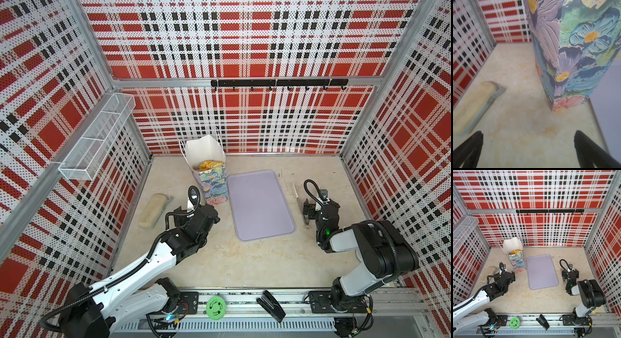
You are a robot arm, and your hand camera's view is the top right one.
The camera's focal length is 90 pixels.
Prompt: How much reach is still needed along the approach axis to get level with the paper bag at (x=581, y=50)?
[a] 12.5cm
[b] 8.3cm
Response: [b]

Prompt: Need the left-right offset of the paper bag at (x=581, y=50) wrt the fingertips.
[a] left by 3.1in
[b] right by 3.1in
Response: [b]

